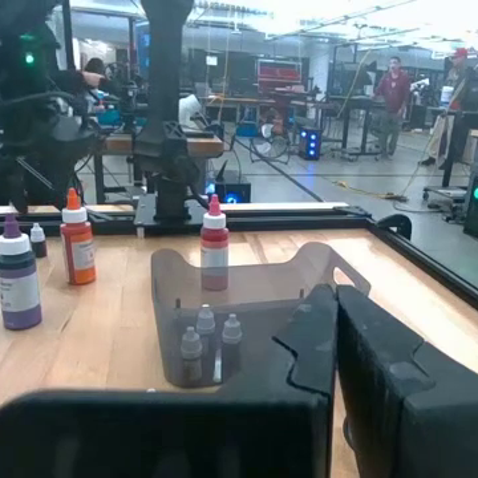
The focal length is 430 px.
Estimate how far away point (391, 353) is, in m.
0.072
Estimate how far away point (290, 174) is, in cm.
420.4
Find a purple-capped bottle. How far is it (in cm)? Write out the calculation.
Location: (16, 258)
Edges: (9, 215), (24, 329)
Size in the image = √((24 - 9)² + (329 - 215)²) = 115 px
Physical size ≈ 12.1 cm
Depth = focal length · physical size / size in the image = 430 · 12.1 / 115 = 45.2 cm
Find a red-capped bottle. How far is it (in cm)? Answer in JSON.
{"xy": [214, 231], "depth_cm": 53.2}
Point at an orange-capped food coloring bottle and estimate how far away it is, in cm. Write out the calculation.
Location: (79, 239)
Edges: (72, 188), (81, 285)
Size in the image = √((81 - 72)² + (285 - 188)²) = 97 px
Physical size ≈ 12.5 cm
Depth = focal length · physical size / size in the image = 430 · 12.5 / 97 = 55.4 cm
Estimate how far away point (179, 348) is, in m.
0.378
